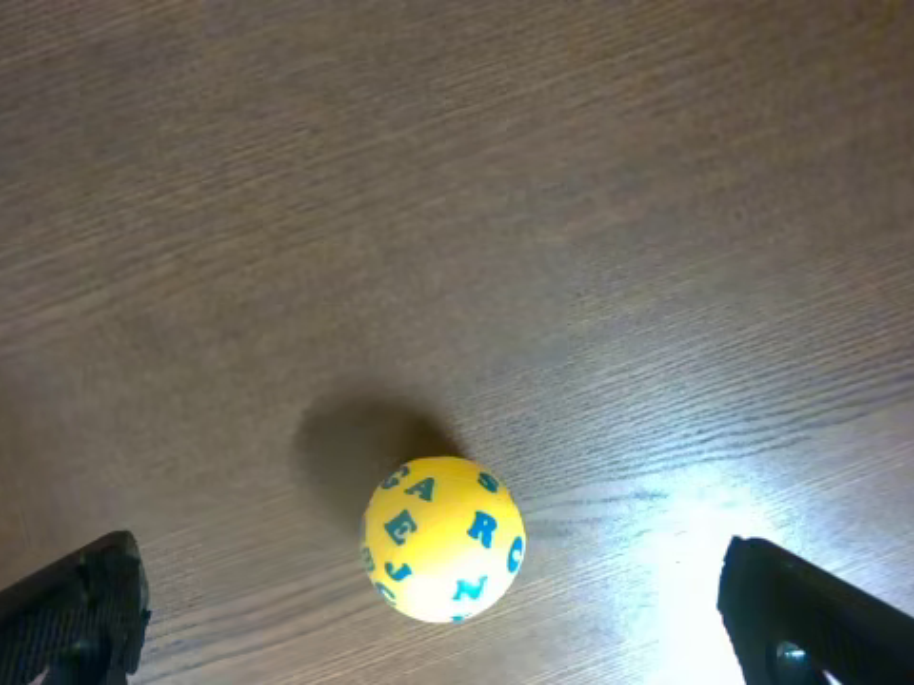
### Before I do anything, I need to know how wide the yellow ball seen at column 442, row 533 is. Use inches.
2.5

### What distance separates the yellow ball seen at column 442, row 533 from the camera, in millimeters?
227

